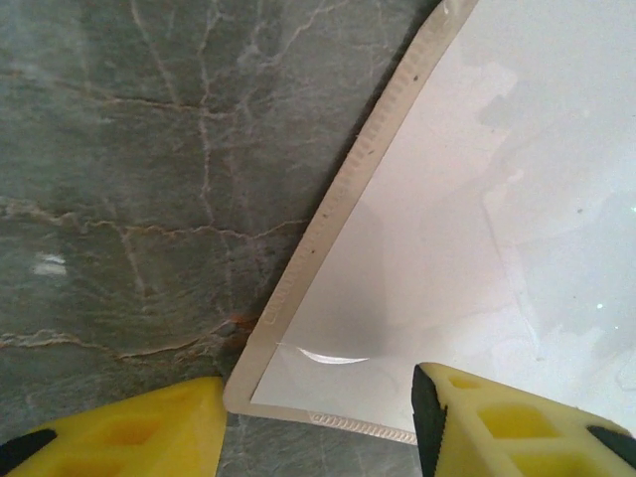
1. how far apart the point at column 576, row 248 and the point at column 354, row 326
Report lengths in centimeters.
6.7 cm
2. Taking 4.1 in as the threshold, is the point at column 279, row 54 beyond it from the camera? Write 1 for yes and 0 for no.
0
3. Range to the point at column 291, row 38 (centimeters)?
6.8 cm
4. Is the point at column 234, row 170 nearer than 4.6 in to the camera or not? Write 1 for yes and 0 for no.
1
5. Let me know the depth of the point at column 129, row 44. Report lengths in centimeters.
6.2 cm
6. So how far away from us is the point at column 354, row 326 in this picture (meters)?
0.099 m
